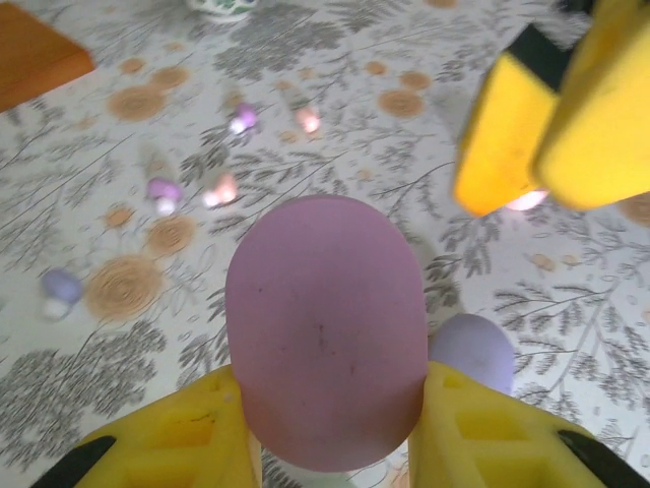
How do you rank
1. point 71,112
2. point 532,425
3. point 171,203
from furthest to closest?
point 71,112
point 171,203
point 532,425

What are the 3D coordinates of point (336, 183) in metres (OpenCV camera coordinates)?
(0.006, -0.044, 0.284)

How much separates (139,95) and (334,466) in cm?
33.9

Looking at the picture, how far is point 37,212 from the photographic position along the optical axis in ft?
0.825

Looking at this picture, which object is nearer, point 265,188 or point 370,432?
point 370,432

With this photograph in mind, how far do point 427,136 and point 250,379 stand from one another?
0.284 metres

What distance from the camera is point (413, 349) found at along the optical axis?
0.254 feet

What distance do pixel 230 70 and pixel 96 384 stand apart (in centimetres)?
27.9

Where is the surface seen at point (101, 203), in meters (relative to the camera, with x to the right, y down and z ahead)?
(-0.150, -0.027, 0.259)

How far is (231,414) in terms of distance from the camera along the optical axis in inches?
2.71

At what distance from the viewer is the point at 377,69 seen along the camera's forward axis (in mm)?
372

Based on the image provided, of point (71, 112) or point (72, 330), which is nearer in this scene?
point (72, 330)

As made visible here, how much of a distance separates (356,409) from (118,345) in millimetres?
175

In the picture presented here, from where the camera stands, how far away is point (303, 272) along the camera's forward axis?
74mm

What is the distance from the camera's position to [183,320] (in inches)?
8.55

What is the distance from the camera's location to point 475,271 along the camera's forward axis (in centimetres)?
24.8

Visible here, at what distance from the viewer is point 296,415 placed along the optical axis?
0.078m
